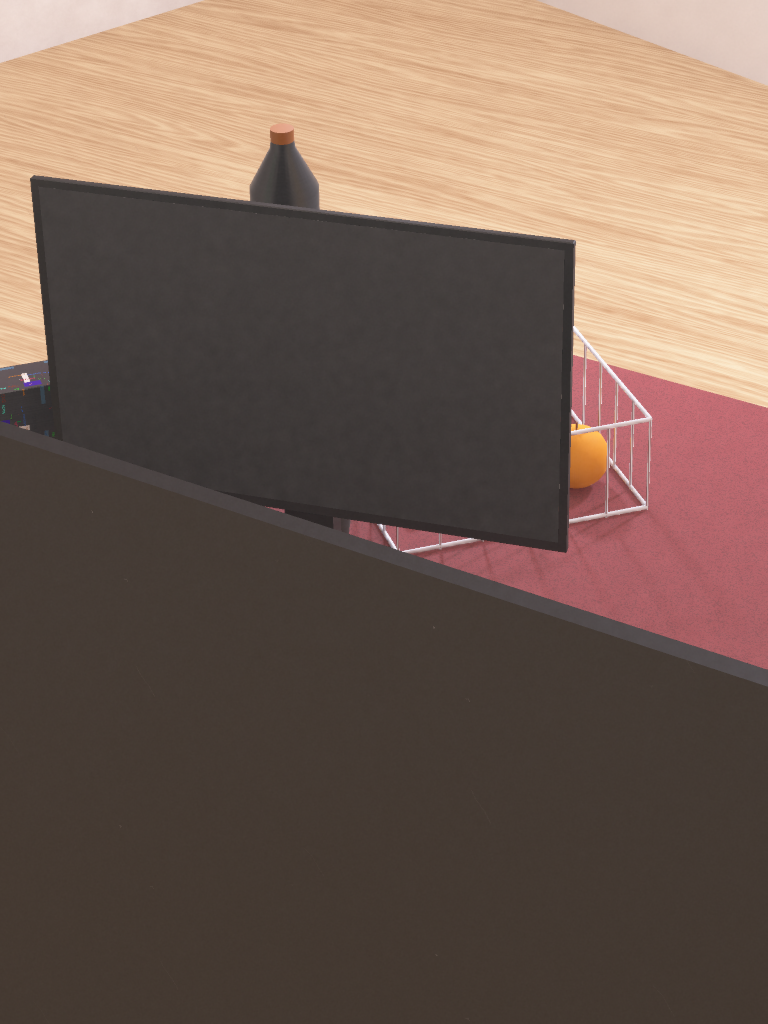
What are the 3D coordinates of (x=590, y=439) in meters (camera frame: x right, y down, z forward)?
(0.242, -0.085, 2.989)

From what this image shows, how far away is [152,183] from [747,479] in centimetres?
268.0

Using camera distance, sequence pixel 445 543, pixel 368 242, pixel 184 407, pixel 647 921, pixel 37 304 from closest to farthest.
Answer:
pixel 647 921 → pixel 368 242 → pixel 184 407 → pixel 445 543 → pixel 37 304

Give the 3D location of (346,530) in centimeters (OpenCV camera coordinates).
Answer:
(-4.3, 2.1, 291.0)

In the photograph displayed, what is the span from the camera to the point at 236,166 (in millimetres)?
5528

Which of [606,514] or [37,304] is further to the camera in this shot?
[37,304]

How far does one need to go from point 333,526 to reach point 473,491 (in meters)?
0.176

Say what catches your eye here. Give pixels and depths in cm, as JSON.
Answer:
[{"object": "monitor", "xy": [314, 357], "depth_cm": 260.0}]

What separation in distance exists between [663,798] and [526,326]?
638 mm

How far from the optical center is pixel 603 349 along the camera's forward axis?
478.2 cm

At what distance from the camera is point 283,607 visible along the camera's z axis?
216.2cm

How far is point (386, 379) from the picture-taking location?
8.488ft

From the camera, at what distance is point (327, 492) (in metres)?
2.682

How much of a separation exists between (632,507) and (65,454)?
3.089 ft

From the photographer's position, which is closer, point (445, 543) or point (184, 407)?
point (184, 407)

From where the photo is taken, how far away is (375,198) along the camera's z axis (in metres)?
5.375

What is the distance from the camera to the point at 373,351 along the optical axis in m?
2.575

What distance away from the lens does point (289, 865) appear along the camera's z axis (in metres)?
2.314
